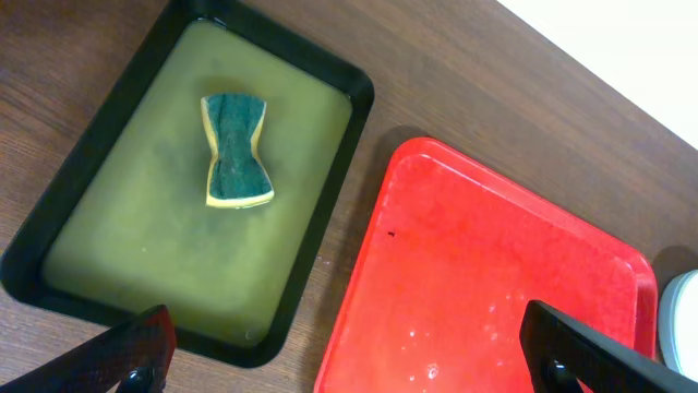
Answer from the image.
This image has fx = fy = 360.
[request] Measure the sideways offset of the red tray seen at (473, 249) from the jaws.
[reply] 5.4 in to the right
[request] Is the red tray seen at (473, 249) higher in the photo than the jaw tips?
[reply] yes
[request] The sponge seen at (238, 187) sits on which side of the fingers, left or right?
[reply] left
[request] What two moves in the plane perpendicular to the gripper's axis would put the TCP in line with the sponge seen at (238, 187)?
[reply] 3.5 in to the left, then 1.8 in down
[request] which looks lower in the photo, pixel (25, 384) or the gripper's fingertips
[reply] pixel (25, 384)
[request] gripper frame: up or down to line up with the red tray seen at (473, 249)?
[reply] down
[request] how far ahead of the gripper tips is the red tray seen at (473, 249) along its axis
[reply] ~10.0 in
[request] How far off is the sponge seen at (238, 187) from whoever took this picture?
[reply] ~11.1 in
